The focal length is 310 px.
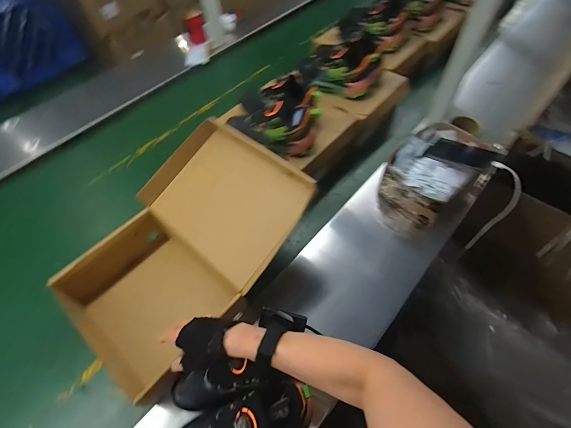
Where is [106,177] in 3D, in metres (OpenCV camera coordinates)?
(-0.534, -0.109, 0.911)

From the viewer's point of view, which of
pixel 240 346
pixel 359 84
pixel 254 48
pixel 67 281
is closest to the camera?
pixel 240 346

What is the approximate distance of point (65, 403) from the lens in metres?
0.579

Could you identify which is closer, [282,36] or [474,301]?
[474,301]

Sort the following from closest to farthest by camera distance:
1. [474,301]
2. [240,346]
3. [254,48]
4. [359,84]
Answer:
[240,346], [474,301], [359,84], [254,48]

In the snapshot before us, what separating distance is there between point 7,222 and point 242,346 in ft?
2.737

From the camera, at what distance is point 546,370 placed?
0.760 m

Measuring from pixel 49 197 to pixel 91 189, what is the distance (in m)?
0.108

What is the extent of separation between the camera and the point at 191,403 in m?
0.506

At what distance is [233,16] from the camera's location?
54.13 inches

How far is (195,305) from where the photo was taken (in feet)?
2.215

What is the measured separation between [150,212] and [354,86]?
627 millimetres

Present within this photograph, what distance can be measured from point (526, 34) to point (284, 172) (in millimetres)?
1316

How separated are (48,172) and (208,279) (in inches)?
24.23

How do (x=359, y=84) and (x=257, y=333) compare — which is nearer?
(x=257, y=333)

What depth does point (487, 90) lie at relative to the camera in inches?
40.25

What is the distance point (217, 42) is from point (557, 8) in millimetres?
1414

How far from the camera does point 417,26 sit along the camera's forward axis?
1030mm

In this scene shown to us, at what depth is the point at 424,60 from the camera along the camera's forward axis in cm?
108.5

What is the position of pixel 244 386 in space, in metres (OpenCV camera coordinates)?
(-0.064, 0.269, 0.476)

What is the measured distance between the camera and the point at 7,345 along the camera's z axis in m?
0.787

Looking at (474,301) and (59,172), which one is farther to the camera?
(59,172)

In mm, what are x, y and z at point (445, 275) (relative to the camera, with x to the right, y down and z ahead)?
(413, 158, 787)
